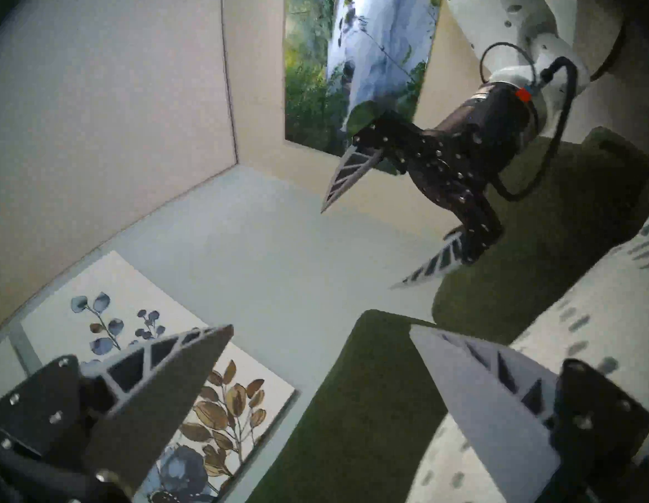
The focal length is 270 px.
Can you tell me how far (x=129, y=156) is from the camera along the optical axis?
137.7 cm

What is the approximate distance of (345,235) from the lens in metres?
1.66

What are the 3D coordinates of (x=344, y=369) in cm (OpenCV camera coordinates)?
(5.6, 32.5, 72.4)

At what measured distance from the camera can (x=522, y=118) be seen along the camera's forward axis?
0.16 m

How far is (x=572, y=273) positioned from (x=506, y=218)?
0.15 metres

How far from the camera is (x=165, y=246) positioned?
4.667 feet

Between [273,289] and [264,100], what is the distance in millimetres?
1255

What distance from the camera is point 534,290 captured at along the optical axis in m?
0.42

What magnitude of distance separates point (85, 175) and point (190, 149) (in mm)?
692

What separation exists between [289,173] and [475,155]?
187.8 cm

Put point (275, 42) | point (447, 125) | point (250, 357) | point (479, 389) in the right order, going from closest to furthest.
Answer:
1. point (479, 389)
2. point (447, 125)
3. point (250, 357)
4. point (275, 42)

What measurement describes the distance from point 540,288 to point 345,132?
140.8 centimetres

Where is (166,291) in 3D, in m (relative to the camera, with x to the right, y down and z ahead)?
(-0.750, 0.189, 1.212)

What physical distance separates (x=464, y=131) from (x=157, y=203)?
6.248 feet

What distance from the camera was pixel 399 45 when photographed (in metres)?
1.16

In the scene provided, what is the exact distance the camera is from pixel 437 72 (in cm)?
116.1

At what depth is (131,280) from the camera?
121.1cm

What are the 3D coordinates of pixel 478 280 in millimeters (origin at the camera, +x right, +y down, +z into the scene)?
(313, 59, 528)

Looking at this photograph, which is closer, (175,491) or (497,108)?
(497,108)

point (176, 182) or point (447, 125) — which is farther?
point (176, 182)

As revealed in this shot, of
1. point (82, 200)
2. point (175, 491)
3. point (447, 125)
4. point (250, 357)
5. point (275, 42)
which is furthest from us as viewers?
point (275, 42)

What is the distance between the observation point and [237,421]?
865mm

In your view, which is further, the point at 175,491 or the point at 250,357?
the point at 250,357
